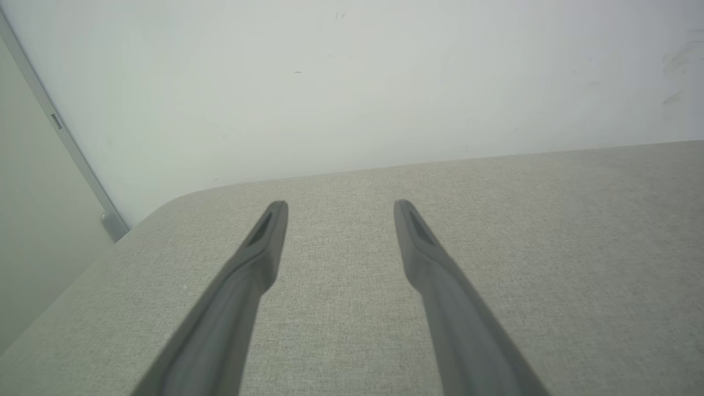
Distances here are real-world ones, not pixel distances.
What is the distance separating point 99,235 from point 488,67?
1.081m

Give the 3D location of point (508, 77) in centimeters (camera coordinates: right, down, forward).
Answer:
(33.8, -24.1, 57.2)

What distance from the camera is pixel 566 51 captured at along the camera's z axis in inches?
21.40

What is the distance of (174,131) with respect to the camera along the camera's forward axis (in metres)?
0.658

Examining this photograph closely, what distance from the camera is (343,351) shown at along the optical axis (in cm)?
20.0

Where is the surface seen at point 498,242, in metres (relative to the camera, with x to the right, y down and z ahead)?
(0.146, 0.054, 0.267)

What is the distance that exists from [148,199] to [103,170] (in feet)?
0.453

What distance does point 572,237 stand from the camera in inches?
10.21

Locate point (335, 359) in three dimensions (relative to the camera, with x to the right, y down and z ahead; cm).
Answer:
(-1.2, 12.6, 19.6)

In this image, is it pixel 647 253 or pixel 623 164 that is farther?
pixel 623 164

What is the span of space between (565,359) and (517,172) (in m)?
0.273

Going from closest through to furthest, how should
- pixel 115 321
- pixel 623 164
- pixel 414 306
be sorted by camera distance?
pixel 414 306 → pixel 115 321 → pixel 623 164

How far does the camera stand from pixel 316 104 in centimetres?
61.3

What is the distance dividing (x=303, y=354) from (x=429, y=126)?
552mm

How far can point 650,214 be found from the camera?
10.66 inches

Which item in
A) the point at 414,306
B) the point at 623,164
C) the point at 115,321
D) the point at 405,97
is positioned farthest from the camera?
the point at 405,97

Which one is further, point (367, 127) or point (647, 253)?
point (367, 127)

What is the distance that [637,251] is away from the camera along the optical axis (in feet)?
0.767

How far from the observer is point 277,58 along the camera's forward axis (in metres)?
0.569

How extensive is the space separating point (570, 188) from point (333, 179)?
33.0cm

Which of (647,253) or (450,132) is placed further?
(450,132)

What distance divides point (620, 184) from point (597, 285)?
198 millimetres

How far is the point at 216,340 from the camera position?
0.193ft
